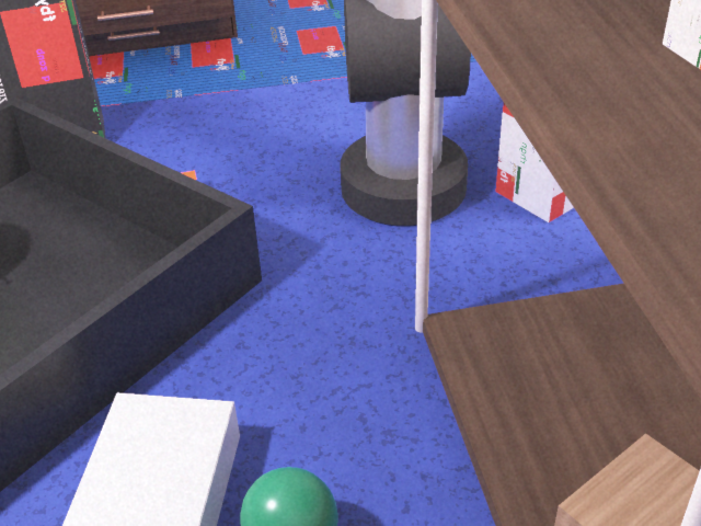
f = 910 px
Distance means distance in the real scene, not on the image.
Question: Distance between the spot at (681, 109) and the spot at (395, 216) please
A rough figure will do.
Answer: 40 cm.

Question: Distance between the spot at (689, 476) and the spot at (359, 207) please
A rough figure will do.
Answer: 37 cm.

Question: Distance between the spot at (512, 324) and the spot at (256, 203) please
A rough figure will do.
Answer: 27 cm.

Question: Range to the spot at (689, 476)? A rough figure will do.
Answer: 50 cm.

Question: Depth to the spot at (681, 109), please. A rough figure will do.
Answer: 38 cm.

